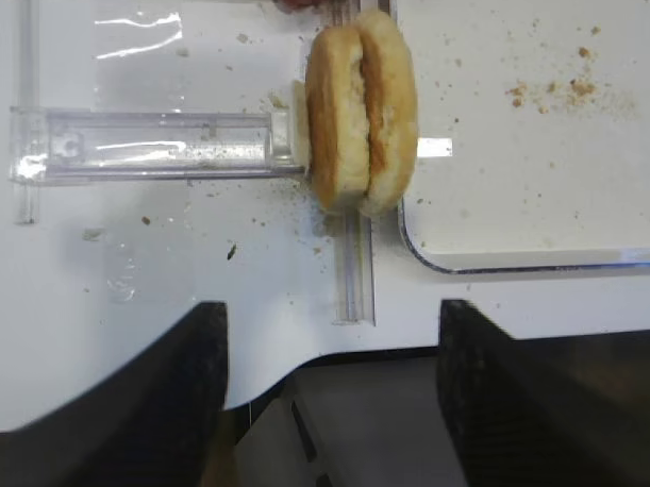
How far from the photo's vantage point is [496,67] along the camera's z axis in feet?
1.023

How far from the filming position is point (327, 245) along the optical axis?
0.973 feet

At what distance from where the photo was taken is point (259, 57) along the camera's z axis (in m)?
0.293

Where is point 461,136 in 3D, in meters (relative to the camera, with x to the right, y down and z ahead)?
(0.081, -0.064, 0.308)

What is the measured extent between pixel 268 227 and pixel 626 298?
0.224 metres

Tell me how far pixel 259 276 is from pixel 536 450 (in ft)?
0.753

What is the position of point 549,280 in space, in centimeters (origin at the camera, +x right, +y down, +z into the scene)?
(13.6, 2.2, 31.8)

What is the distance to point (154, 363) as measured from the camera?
89 millimetres

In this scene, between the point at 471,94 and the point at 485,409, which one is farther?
the point at 471,94

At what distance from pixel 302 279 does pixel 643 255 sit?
0.209m

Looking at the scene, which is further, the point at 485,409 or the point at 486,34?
the point at 486,34

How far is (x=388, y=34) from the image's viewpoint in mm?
204

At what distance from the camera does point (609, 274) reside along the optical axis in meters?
0.323

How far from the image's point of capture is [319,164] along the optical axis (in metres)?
0.248

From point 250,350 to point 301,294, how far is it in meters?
0.041

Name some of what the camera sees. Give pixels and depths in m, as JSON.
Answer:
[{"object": "pale bun halves", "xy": [360, 111], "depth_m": 0.215}]

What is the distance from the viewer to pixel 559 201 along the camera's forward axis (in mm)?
316

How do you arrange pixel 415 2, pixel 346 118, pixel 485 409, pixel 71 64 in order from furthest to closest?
pixel 415 2 → pixel 71 64 → pixel 346 118 → pixel 485 409
